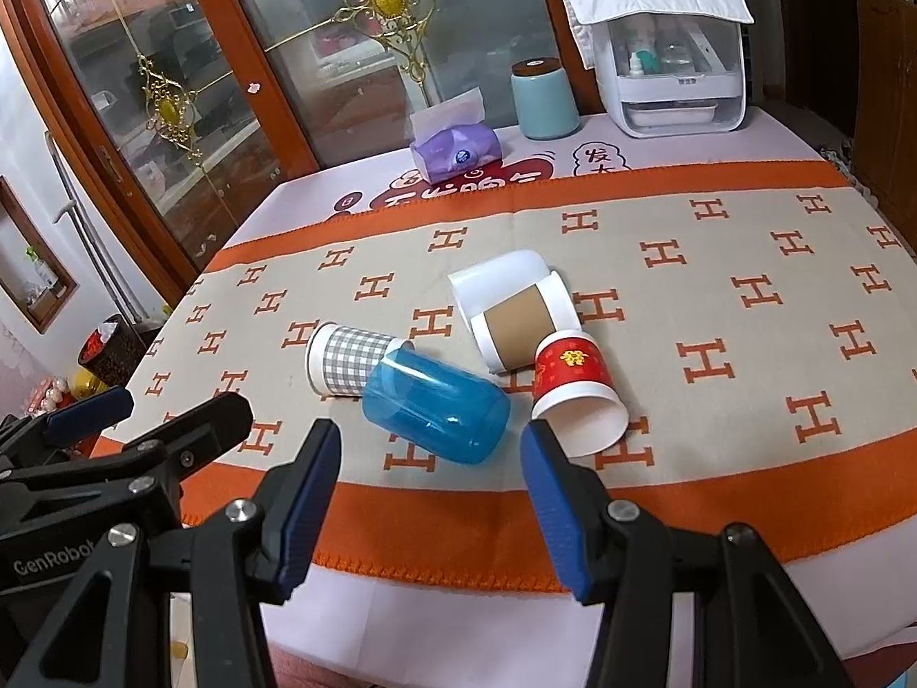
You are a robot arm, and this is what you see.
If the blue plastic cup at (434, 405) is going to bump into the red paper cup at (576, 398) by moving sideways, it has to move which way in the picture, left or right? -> right
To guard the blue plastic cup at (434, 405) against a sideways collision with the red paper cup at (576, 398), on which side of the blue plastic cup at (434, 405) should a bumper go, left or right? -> right
